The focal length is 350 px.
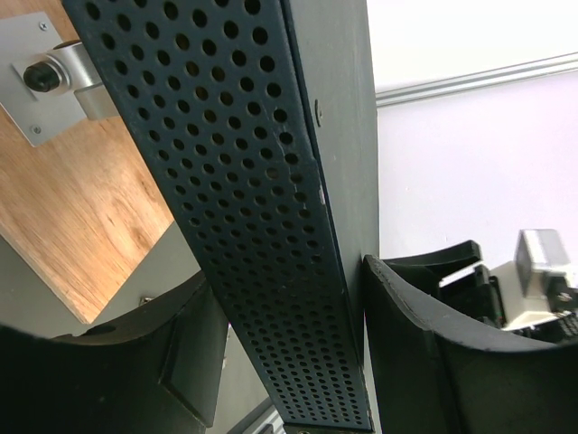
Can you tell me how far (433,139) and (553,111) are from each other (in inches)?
10.40

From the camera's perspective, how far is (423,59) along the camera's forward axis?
0.822 m

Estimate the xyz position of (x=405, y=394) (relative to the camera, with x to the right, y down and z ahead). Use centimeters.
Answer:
(2.7, 4.3, 8.5)

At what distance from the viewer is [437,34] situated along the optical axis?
76.8cm

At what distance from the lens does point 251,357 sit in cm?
13.3

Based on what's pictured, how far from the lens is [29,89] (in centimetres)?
32.1

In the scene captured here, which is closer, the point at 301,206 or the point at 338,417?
the point at 301,206

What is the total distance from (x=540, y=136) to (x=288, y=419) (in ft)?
2.973

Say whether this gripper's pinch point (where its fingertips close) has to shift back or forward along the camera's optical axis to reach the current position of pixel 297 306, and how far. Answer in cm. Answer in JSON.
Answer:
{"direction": "back", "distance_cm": 4.0}

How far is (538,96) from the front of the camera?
32.00 inches

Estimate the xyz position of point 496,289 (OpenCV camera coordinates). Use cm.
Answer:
(16.8, 6.0, 29.1)

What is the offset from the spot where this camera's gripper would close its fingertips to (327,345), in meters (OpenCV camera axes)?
(0.010, 0.024, -0.031)

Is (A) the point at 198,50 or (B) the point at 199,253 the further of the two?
(B) the point at 199,253

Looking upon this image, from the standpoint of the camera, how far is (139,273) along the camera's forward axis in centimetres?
44.1

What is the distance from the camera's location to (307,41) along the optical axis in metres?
0.071

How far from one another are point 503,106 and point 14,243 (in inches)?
37.71

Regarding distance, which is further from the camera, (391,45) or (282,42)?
(391,45)

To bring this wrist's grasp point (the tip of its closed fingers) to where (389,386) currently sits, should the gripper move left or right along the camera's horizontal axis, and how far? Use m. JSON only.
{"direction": "right", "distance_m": 0.026}

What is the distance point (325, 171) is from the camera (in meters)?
0.081

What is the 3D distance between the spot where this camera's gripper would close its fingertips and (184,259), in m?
0.419

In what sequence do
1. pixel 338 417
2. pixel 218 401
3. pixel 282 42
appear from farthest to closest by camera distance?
pixel 218 401 → pixel 338 417 → pixel 282 42

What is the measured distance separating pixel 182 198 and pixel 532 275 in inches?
10.03

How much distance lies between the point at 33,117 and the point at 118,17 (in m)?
0.336

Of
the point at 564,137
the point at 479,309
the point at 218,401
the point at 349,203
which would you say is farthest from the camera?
the point at 564,137

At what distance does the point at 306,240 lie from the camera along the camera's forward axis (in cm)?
9.0

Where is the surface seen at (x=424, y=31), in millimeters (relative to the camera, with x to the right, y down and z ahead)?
(284, -406, 761)

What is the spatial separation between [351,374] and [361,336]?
14mm
